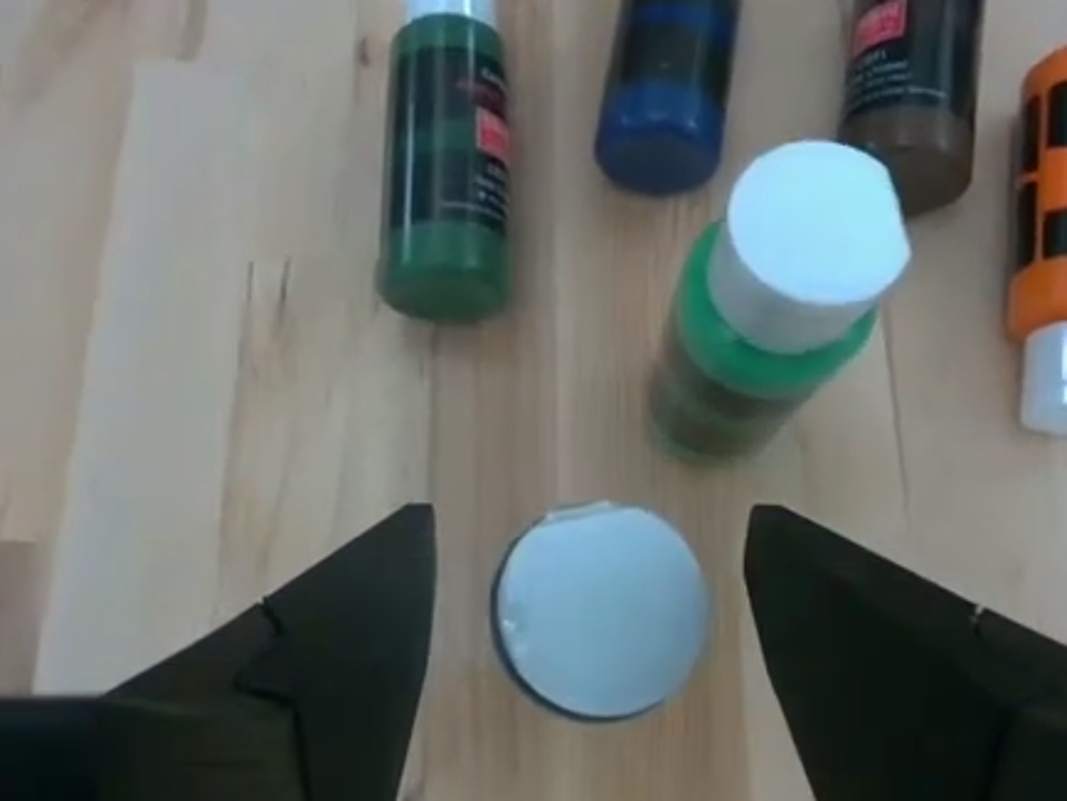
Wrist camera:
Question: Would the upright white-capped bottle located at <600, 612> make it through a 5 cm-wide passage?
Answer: yes

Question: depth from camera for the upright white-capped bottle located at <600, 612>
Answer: 10.1 cm

